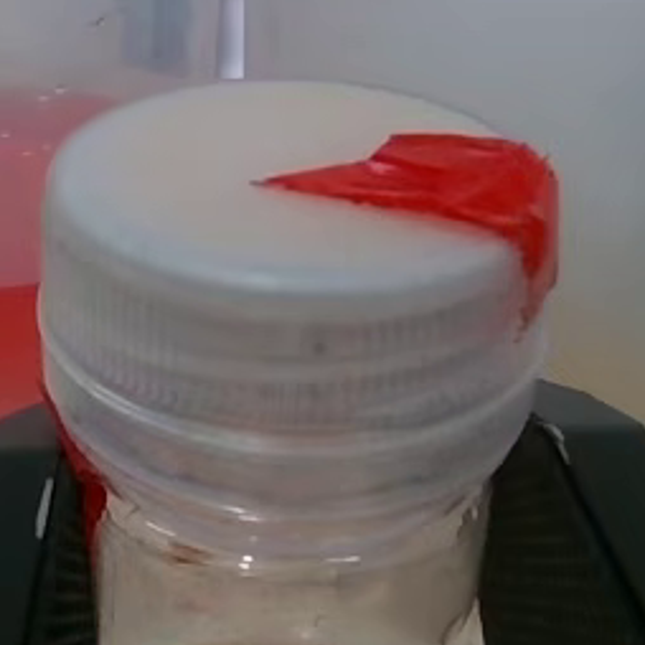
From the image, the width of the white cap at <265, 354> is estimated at 3.2 centimeters.
